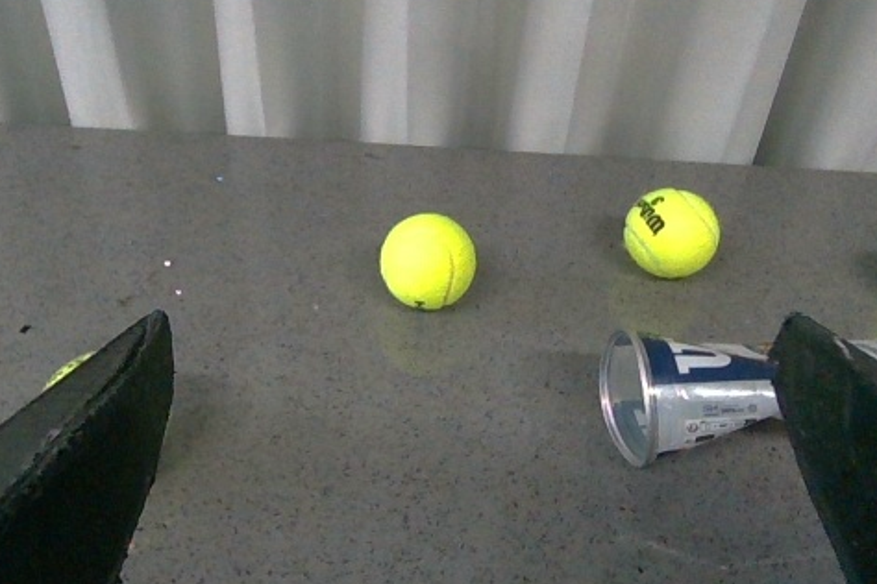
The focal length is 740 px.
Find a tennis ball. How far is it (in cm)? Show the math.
Pixel: (428, 252)
Edge pixels: (427, 213), (427, 309)
Apparent span = 309 - 213 = 96 px
Real span: about 6.6 cm
Depth = focal length * real span / apparent span = 740 * 6.6 / 96 = 50.9 cm
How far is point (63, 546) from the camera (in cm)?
7.4
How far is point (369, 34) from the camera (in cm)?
68.3
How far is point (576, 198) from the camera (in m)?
0.676
